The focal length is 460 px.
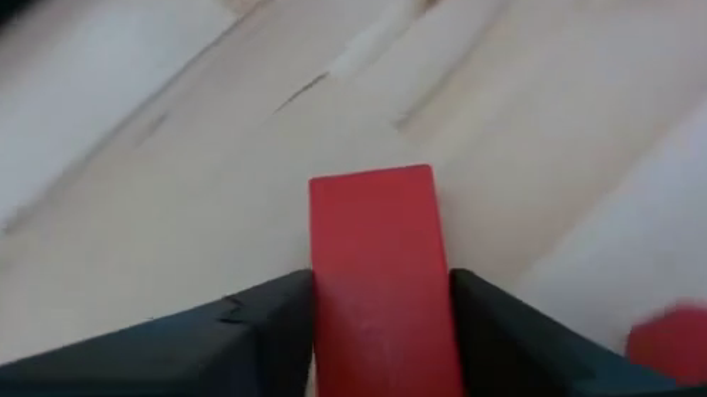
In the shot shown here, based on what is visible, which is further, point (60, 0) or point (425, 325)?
point (60, 0)

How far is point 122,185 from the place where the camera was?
13.2cm

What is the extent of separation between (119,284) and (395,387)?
0.260ft

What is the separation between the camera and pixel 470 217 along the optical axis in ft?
0.348

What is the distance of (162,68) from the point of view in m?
0.145

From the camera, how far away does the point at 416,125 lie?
0.385ft

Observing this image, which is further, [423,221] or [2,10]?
[2,10]

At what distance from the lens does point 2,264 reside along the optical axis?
0.434ft

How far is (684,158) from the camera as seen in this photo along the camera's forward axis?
10.0 cm

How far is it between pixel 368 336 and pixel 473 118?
0.059m

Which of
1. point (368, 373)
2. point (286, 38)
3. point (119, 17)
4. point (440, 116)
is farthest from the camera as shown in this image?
point (119, 17)

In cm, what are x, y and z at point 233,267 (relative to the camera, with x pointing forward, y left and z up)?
(11.5, 3.0, -1.7)

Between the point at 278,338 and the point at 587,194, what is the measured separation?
0.074 metres

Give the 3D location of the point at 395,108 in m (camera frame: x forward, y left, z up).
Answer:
(0.121, -0.011, 0.023)

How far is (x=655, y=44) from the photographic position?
11.1cm

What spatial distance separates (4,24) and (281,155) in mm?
136

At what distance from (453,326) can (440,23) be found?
3.19 inches

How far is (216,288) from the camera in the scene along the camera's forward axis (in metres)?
0.114

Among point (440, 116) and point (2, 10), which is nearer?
point (440, 116)

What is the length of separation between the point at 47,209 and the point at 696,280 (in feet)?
0.548

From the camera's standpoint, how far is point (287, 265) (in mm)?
112

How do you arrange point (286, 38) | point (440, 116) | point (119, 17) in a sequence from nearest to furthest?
point (440, 116), point (286, 38), point (119, 17)

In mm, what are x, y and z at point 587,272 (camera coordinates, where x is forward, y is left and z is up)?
(96, -49, -16)
